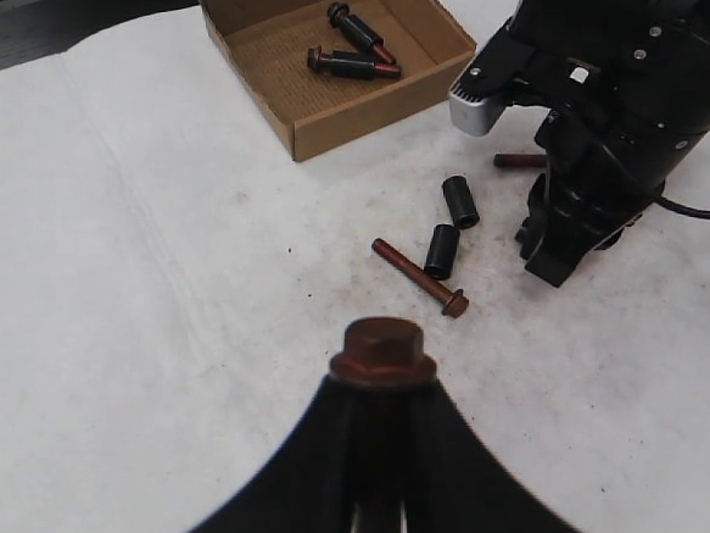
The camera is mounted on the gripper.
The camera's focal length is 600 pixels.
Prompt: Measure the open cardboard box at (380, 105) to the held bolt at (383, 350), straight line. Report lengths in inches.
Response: 14 in.

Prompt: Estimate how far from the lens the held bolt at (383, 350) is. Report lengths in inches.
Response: 4 in.

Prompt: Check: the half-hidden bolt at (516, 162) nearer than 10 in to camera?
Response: No.

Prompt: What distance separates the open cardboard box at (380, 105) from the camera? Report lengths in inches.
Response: 17 in.

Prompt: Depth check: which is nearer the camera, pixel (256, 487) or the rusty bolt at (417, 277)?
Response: Pixel (256, 487).

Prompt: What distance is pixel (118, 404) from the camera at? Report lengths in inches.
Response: 13 in.

